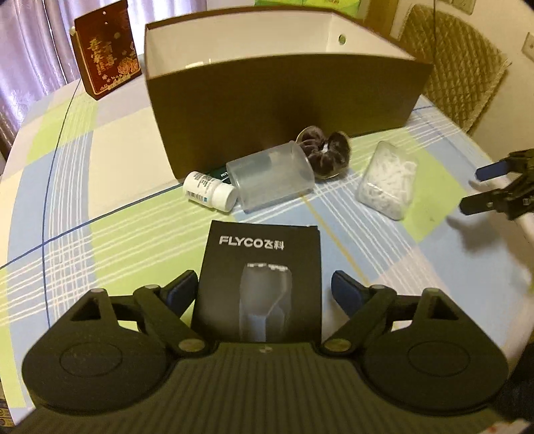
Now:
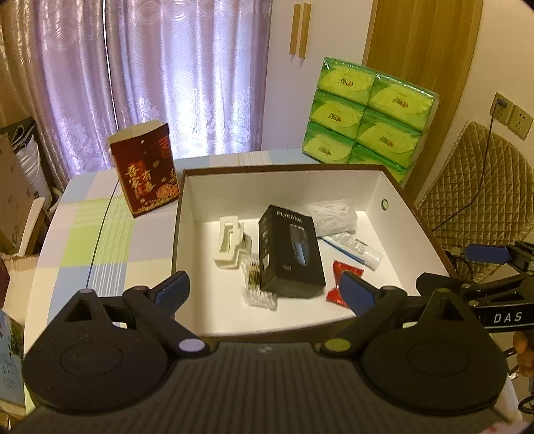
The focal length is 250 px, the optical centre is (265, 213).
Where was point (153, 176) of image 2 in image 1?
[114, 49]
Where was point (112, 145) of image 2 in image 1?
[76, 21]
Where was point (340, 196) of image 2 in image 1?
[298, 38]
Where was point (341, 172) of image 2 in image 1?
[296, 13]
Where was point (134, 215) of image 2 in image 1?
[97, 98]
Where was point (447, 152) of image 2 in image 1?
[397, 34]
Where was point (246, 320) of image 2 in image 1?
hidden
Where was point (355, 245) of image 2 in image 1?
hidden
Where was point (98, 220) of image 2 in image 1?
[62, 115]
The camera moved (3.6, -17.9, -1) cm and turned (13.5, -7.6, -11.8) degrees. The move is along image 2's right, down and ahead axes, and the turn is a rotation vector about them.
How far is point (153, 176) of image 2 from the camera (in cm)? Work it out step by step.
In image 1: (114, 49)
Lens distortion: too large to triangulate
Estimated depth ≈ 39.7 cm
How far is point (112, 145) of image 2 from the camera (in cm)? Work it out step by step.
In image 1: (76, 21)
Lens distortion: too large to triangulate
Estimated depth ≈ 31.1 cm
